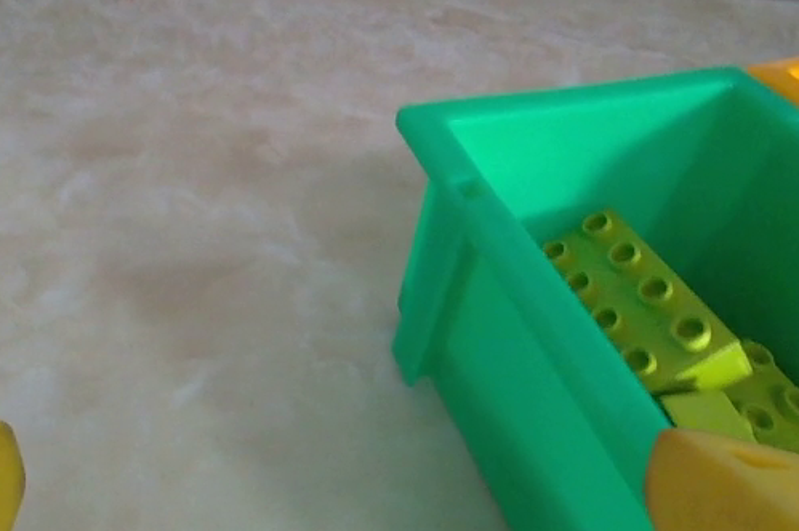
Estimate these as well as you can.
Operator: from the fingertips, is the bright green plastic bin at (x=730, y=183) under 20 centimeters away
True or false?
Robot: True
